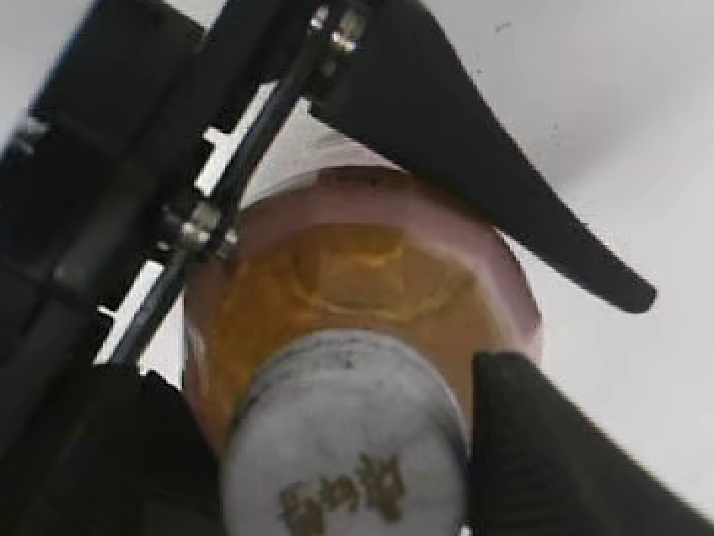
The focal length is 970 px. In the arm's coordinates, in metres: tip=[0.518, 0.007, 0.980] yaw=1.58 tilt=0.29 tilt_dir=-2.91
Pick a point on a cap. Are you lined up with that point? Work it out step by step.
Cap: at (341, 473)
Spot straight below the gripper: (308, 431)
Gap right in the image ≈ 0.004 m
Gap up in the image ≈ 0.000 m
Image right, in the arm's axes = (cos(yaw), sin(yaw)) = (cos(1.58), sin(1.58)) = (-0.009, 1.000)
Image up, in the arm's axes = (-sin(yaw), cos(yaw)) = (-1.000, -0.009)
Move = gap right × image right + gap up × image up = 0.004 × (-0.009, 1.000) + 0.000 × (-1.000, -0.009) = (0.000, 0.004) m
New position = tip + move = (0.518, 0.007) + (0.000, 0.004) = (0.518, 0.011) m
Length of the move = √(0.000² + 0.004²) = 0.004 m
Lined up (within 0.02 m)? 0.004 < 0.02, so yes
